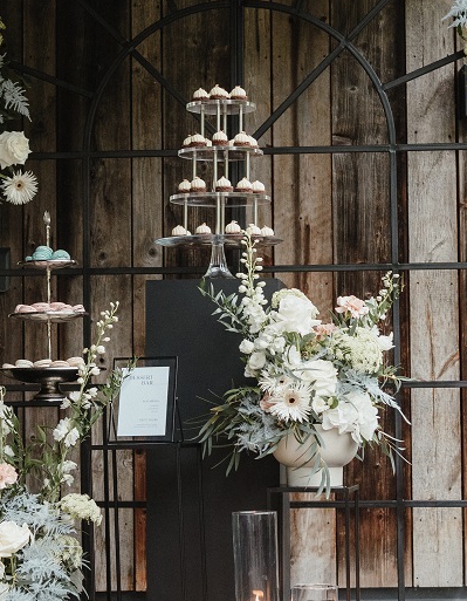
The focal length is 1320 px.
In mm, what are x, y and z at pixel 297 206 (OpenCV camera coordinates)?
(223, -325, 4573)

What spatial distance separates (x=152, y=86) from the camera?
4601 millimetres

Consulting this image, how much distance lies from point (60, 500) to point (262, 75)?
1750 mm

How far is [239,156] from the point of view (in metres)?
3.87

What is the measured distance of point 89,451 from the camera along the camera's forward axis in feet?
11.6

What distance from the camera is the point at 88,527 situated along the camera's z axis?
4.33 m

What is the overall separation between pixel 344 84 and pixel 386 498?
142 centimetres

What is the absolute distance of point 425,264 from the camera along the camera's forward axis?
416cm

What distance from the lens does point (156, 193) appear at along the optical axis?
4.60m

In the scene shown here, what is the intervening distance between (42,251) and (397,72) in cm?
151

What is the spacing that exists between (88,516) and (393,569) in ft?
4.85

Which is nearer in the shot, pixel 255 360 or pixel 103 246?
pixel 255 360

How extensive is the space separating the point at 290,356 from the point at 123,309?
1.45m

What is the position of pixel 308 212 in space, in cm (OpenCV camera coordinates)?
(26, -30, 457)

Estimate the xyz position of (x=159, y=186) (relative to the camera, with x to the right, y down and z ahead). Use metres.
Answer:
(-0.26, -0.40, 4.60)

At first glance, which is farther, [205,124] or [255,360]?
[205,124]

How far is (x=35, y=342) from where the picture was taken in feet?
15.1

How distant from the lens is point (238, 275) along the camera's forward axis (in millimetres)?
3375

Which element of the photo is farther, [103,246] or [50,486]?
[103,246]

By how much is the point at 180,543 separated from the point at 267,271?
44.6 inches

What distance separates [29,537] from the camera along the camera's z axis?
10.9 feet
